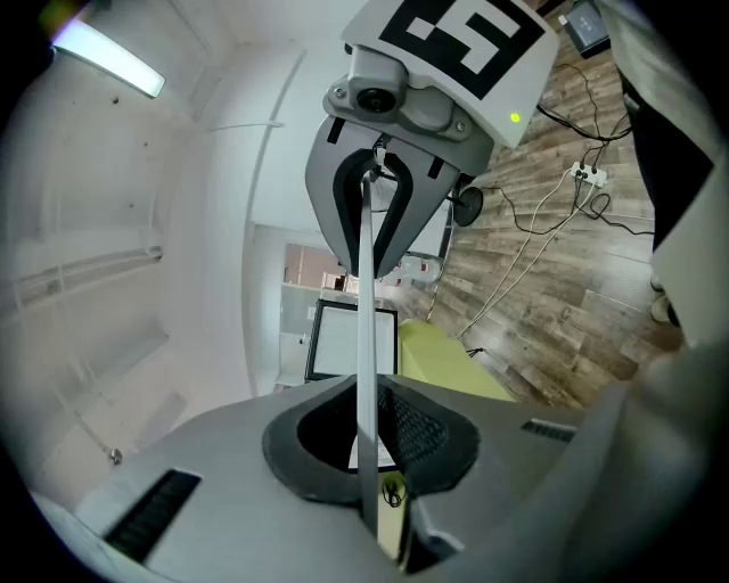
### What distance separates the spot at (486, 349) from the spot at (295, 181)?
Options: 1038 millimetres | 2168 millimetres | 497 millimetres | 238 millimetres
2168 millimetres

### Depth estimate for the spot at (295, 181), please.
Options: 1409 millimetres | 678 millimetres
1409 millimetres

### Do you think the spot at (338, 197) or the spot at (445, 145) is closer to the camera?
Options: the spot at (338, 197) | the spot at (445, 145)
the spot at (445, 145)

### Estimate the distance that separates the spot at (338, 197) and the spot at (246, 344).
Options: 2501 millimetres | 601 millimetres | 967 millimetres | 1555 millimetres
2501 millimetres

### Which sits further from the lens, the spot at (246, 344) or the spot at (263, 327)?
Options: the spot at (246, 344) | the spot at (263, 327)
the spot at (263, 327)

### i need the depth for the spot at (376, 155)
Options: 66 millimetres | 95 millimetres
95 millimetres

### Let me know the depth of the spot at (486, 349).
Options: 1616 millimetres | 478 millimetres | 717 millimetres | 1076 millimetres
1076 millimetres

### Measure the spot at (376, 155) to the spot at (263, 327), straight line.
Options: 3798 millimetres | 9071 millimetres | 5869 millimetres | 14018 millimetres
3798 millimetres

